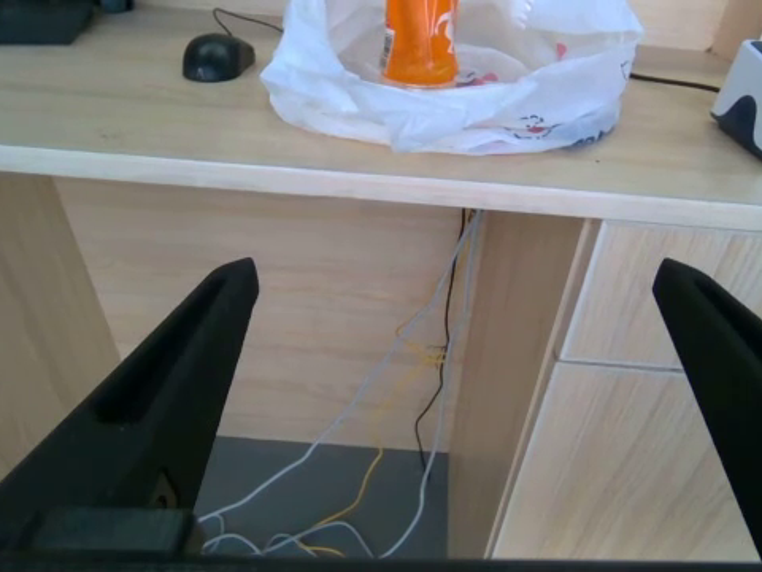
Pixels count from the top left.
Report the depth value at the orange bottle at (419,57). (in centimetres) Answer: 42.2 cm
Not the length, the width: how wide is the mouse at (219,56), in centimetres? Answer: 6.5 cm
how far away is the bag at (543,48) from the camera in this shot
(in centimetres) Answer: 48.8 cm
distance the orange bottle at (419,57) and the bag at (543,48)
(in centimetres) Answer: 14.1 cm
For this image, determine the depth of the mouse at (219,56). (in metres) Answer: 0.467 m
